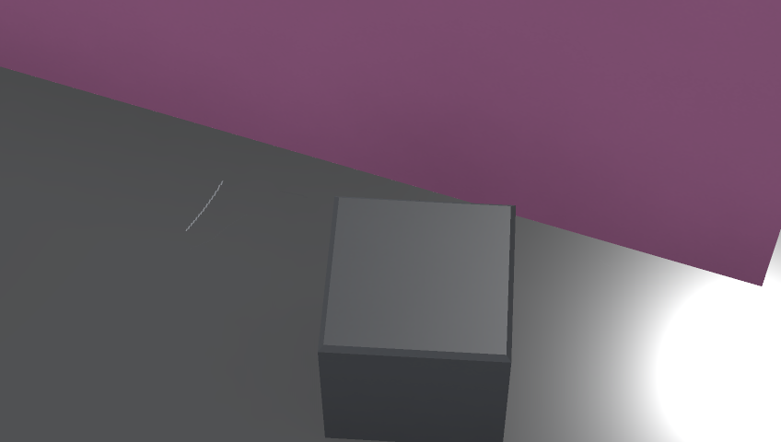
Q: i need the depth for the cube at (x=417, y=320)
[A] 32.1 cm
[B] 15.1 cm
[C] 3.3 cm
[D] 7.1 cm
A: [A] 32.1 cm
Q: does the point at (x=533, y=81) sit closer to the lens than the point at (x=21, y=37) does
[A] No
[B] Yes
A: [B] Yes
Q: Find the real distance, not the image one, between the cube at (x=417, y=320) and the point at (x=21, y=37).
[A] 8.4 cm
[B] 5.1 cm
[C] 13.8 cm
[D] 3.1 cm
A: [C] 13.8 cm
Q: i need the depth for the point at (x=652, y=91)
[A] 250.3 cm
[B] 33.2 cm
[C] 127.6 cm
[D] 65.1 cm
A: [B] 33.2 cm
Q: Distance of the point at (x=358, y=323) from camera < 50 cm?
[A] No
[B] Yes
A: [B] Yes
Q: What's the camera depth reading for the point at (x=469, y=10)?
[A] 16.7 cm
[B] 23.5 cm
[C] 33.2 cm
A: [C] 33.2 cm
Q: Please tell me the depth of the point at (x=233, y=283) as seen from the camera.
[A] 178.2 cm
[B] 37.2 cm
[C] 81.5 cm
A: [B] 37.2 cm
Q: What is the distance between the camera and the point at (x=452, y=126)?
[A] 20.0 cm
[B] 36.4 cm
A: [B] 36.4 cm
